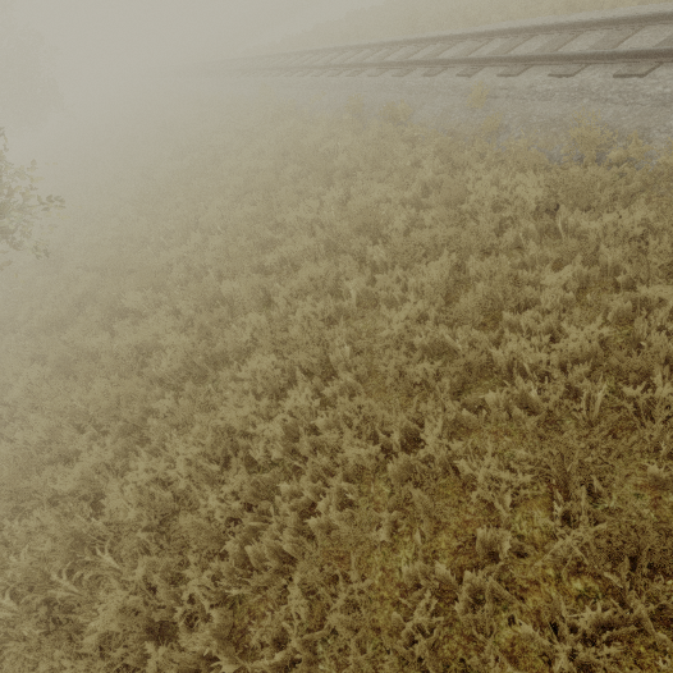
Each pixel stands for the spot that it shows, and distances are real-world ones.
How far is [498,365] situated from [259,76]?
19.7 metres

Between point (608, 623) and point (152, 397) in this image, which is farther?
point (152, 397)

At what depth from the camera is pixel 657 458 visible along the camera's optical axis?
3421 millimetres

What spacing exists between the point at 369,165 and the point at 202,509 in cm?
713

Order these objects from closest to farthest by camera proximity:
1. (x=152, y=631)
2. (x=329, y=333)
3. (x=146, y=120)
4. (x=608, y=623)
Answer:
(x=608, y=623) < (x=152, y=631) < (x=329, y=333) < (x=146, y=120)

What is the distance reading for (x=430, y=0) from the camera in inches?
721

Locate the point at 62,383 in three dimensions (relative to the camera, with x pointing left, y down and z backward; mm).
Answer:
(4464, 744, -6772)

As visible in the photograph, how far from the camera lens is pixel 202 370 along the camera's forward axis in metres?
6.31

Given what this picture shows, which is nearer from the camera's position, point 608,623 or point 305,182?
point 608,623

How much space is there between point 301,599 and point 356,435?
57.6 inches

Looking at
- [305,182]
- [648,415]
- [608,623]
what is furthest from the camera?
[305,182]

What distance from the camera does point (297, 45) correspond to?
2242cm

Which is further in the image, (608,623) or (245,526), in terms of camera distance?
(245,526)

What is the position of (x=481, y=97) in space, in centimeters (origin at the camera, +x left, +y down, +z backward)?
(-284, -468, -775)

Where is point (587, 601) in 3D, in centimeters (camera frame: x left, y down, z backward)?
(-181, 190, -301)

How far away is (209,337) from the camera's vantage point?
6515mm

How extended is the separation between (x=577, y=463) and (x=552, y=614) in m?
1.10

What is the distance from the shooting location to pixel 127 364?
6.73 metres

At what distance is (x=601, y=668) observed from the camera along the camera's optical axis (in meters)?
2.60

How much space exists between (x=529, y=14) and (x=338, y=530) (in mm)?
14040

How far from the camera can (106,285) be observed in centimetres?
864

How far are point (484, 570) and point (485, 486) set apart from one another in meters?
0.62

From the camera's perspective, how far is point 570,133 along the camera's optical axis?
5.77 metres
